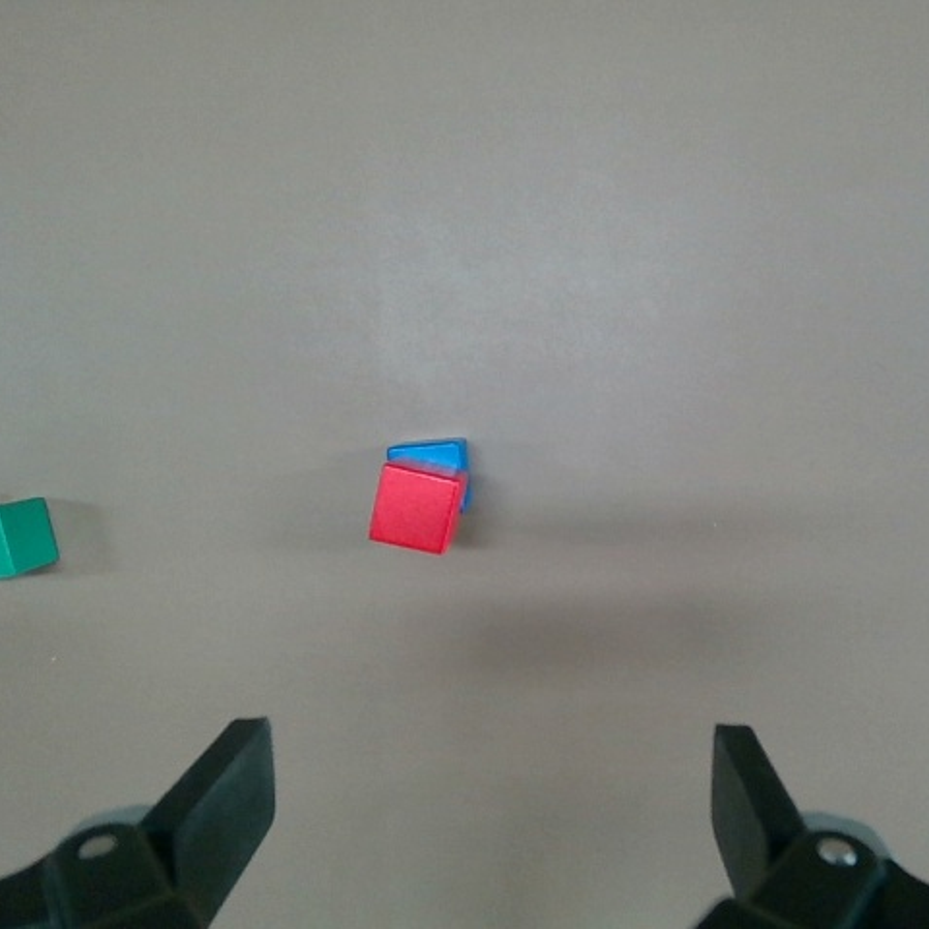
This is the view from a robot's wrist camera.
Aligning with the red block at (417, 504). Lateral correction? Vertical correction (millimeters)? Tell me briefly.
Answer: 68mm left and 2mm up should do it.
